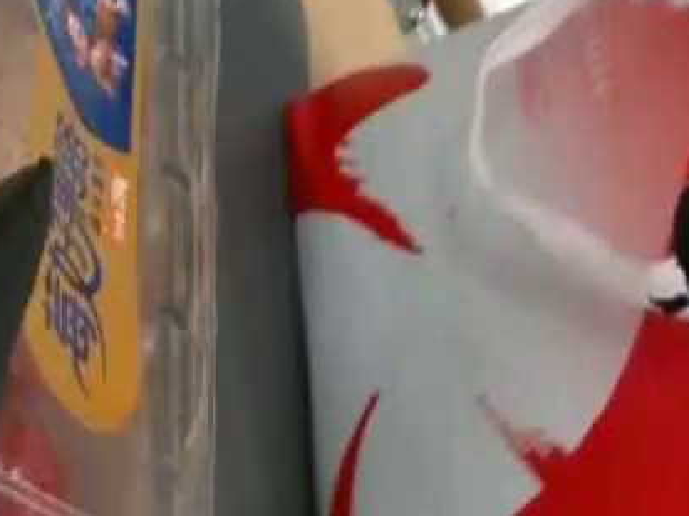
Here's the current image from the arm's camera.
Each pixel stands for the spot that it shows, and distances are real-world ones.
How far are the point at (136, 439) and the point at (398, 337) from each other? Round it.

The point at (398, 337) lies at a distance from the point at (136, 439) of about 5in.

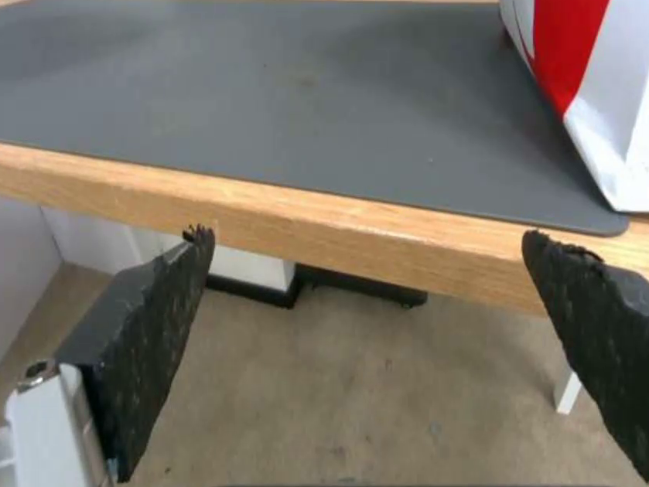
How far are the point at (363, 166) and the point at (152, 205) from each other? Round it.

The point at (152, 205) lies at a distance from the point at (363, 166) of about 5in.

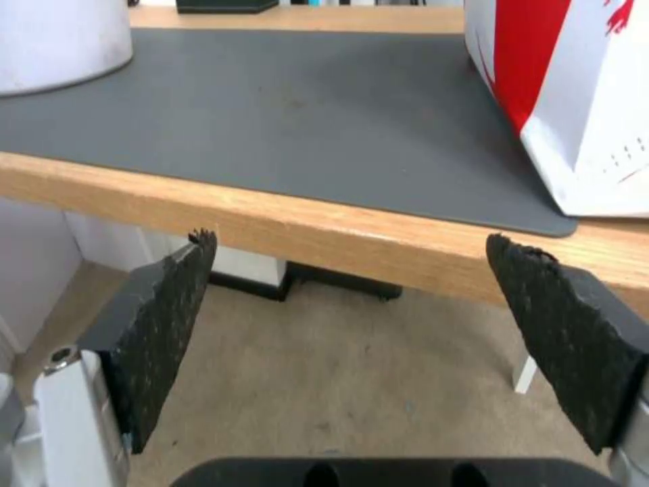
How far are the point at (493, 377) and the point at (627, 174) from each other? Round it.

The point at (627, 174) lies at a distance from the point at (493, 377) of about 40in.

